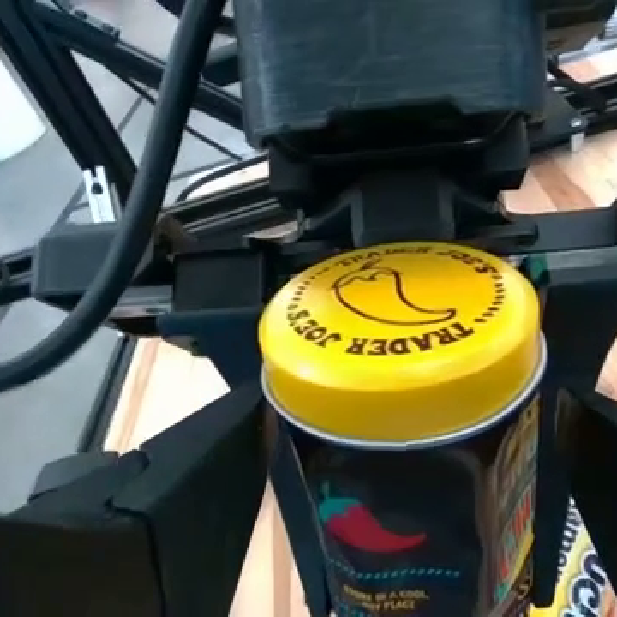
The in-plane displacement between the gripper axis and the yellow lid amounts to zero centimetres to the left and two centimetres up.
